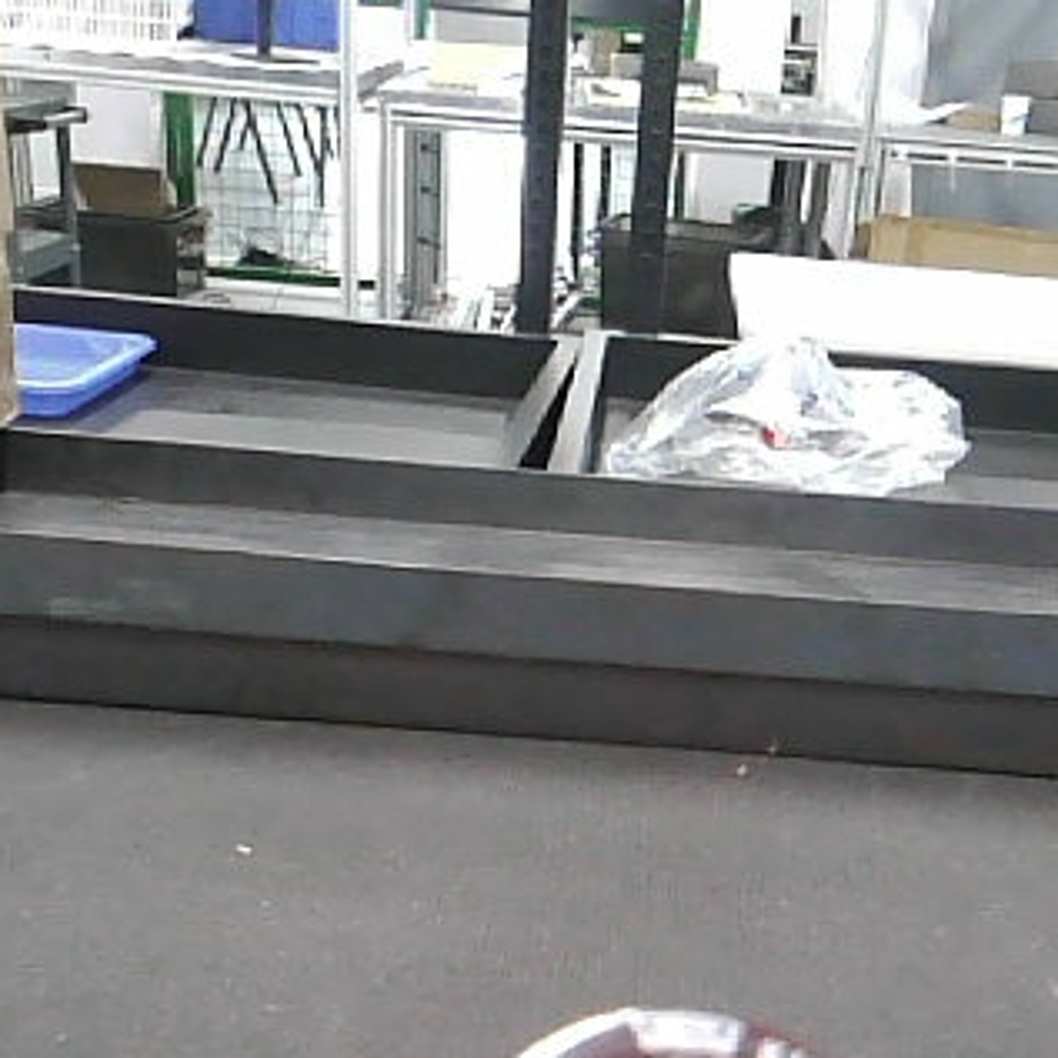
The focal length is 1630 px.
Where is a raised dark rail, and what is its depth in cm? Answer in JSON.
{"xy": [659, 622], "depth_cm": 70.3}
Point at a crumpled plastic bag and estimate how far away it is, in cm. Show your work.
Position in the image: (785, 415)
Opposite edges: (650, 403), (963, 426)
Apparent size = √((963 - 650)² + (426 - 403)²) = 314 px
Physical size ≈ 27.8 cm
Depth = focal length · physical size / apparent size = 1630 · 27.8 / 314 = 144.3 cm
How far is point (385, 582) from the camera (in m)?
0.699
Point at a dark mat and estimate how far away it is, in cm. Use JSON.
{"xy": [95, 959], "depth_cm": 55.3}
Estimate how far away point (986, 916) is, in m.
0.623
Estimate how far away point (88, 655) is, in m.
0.715
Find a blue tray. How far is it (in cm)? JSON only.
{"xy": [81, 368], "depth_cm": 153.8}
